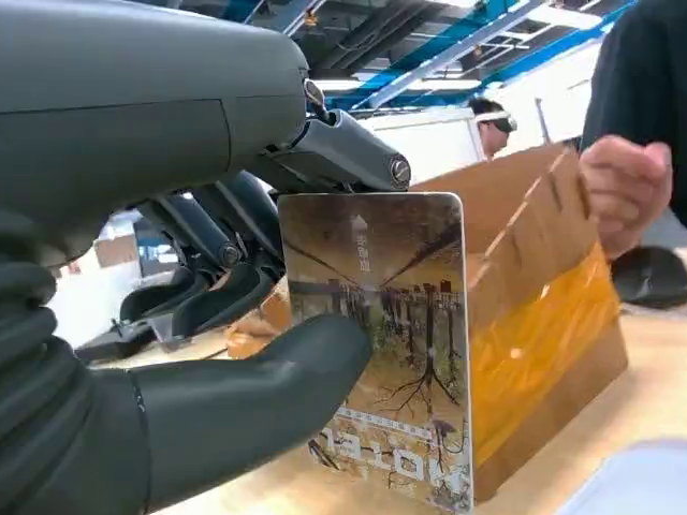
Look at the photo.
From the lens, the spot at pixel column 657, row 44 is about 23 in away.
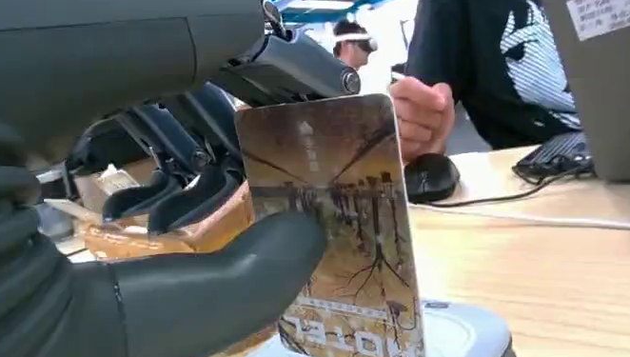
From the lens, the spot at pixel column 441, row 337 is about 6 in away.
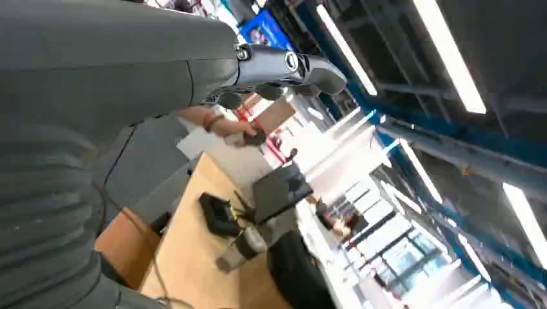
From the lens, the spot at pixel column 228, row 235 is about 37 in away.
